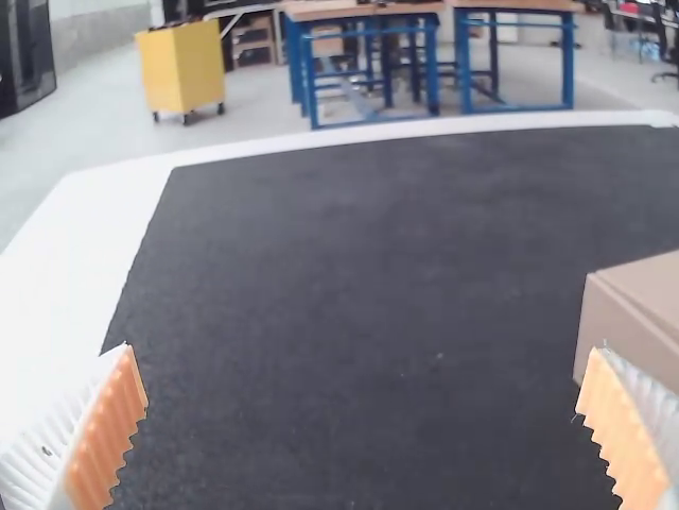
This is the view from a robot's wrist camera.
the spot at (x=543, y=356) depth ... 0.436 m.
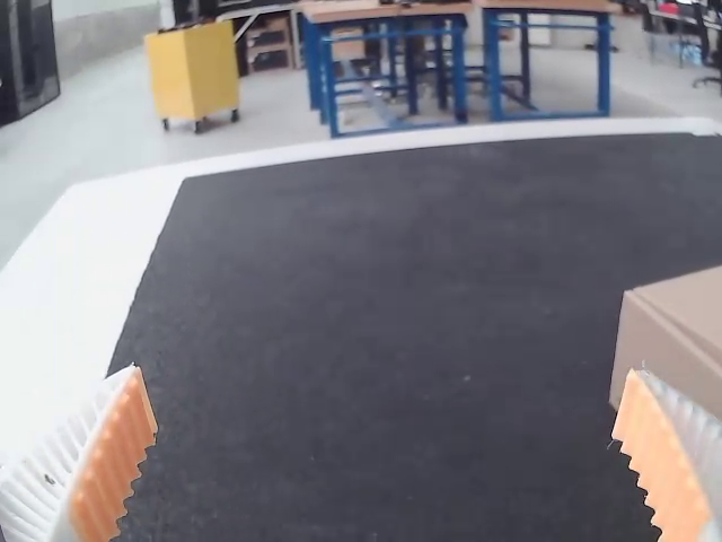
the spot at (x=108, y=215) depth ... 0.839 m.
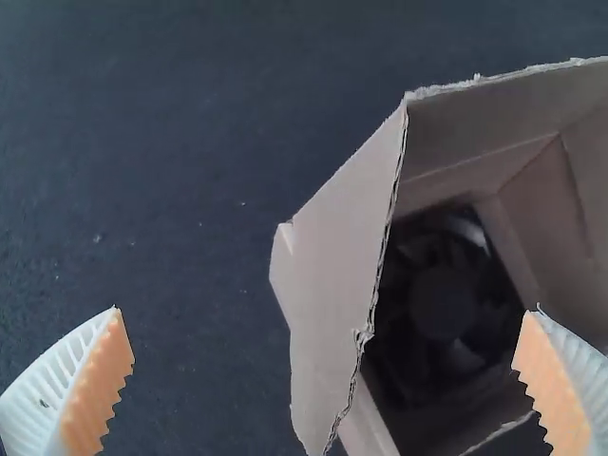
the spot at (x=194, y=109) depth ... 0.338 m.
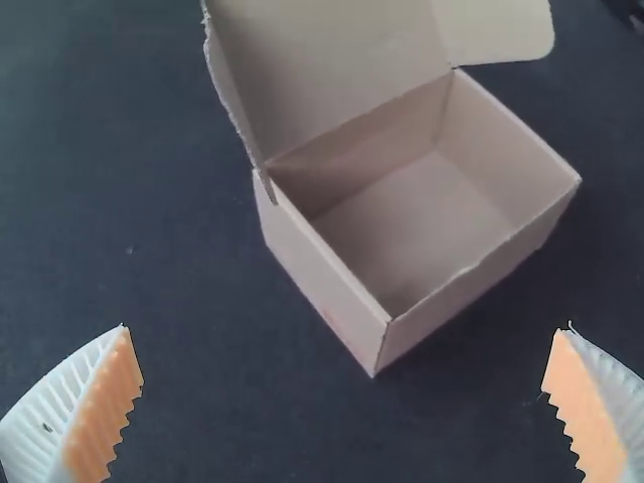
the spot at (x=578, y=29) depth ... 0.593 m.
